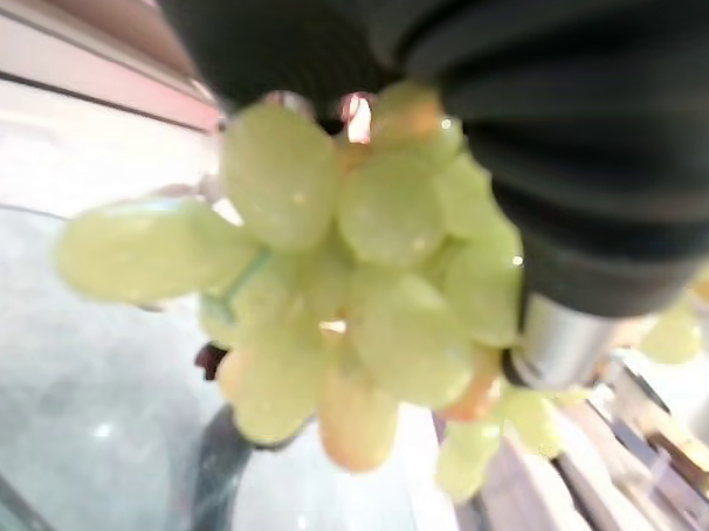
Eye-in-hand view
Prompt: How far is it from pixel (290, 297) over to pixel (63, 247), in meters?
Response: Approximately 0.048m.

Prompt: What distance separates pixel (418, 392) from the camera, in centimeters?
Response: Around 7.7cm.

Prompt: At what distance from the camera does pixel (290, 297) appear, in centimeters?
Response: Around 9.7cm.

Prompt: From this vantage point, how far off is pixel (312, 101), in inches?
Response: Depth: 3.4in.

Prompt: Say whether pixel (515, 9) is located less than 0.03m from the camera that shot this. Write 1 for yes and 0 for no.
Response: 0

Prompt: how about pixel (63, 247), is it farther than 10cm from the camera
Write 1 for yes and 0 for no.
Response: 0

